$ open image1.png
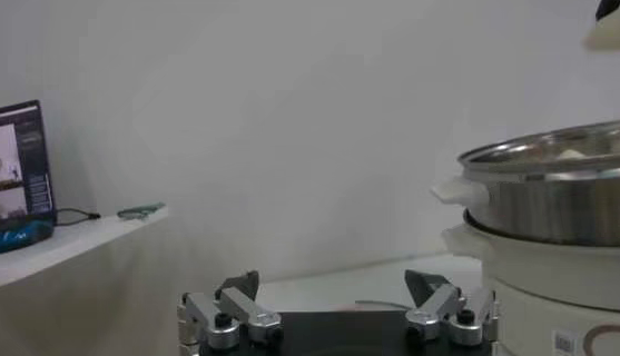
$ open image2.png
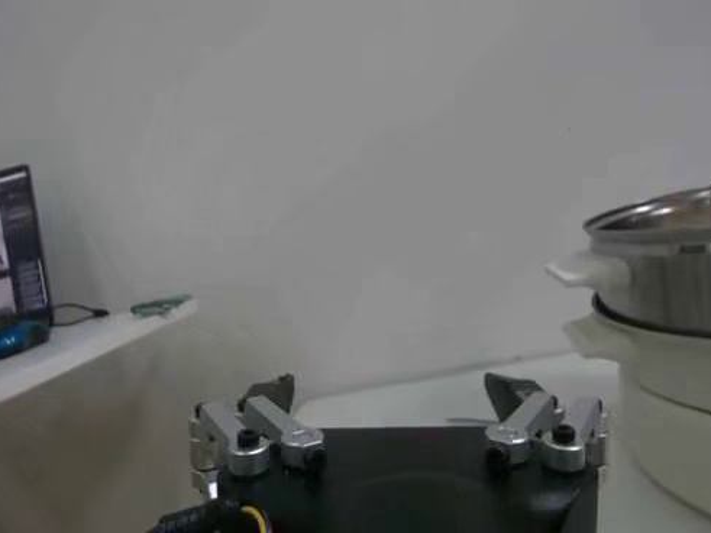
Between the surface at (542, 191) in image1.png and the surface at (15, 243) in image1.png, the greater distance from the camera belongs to the surface at (15, 243) in image1.png.
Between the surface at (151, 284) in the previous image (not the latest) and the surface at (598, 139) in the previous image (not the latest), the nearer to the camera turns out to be the surface at (598, 139) in the previous image (not the latest).
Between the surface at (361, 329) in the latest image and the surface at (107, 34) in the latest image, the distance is 0.62 m.
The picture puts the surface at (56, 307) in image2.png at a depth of 0.80 m.
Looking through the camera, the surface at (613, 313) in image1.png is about 0.29 m away.
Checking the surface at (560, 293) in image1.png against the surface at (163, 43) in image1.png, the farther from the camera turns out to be the surface at (163, 43) in image1.png.
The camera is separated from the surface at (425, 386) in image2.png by 0.71 m.
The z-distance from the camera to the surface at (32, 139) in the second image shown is 0.81 m.
